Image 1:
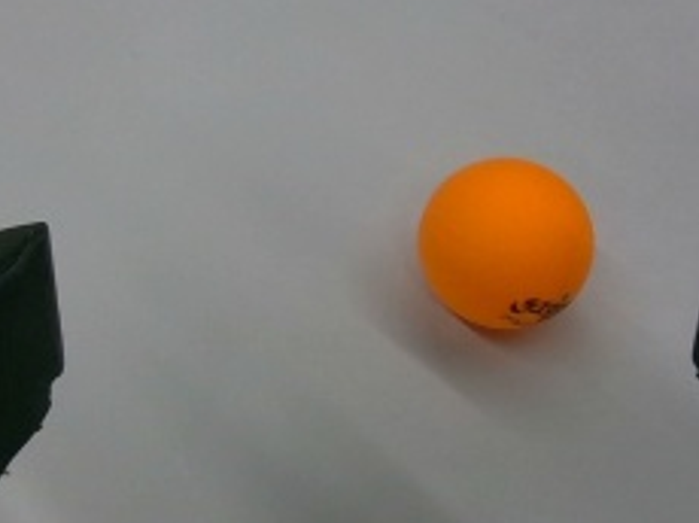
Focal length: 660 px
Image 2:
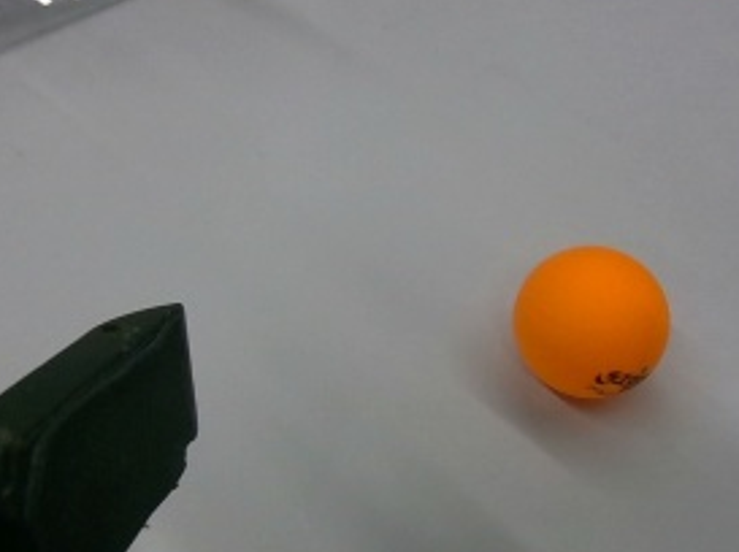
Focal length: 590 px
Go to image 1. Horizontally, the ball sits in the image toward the right.
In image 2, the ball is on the right.
